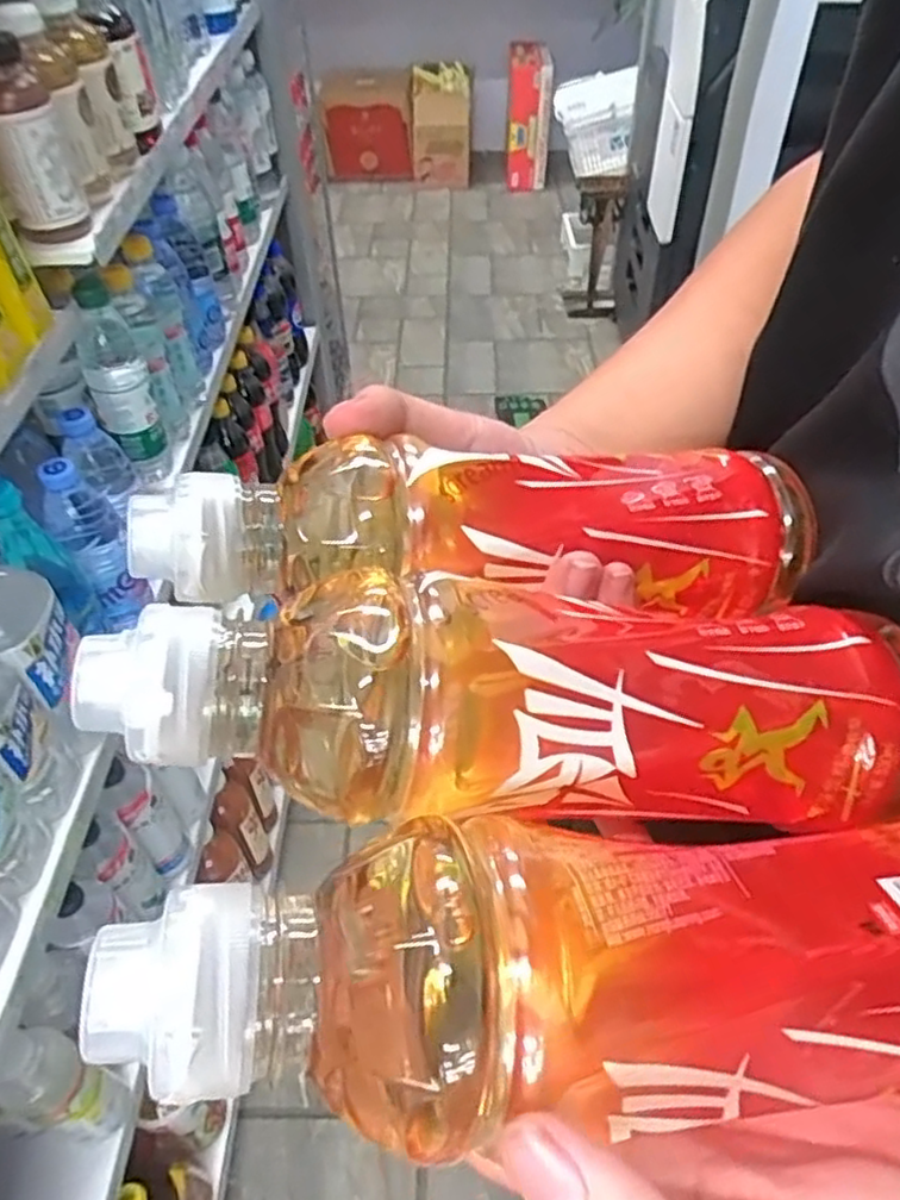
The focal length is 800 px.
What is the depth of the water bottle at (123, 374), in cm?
85.9
